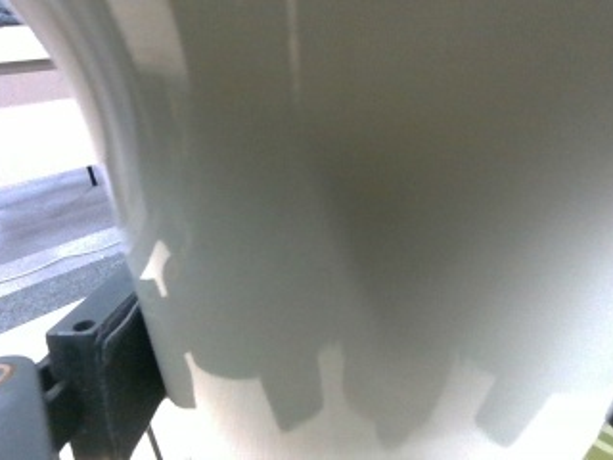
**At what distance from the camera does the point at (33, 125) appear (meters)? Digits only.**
1.423

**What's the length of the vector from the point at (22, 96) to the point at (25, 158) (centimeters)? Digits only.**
20.5

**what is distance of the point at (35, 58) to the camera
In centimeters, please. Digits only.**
132.5

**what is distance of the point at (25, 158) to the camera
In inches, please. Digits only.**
57.2

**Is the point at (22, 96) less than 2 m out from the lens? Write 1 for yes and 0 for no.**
1

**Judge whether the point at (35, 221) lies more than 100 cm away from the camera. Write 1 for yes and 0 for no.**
1

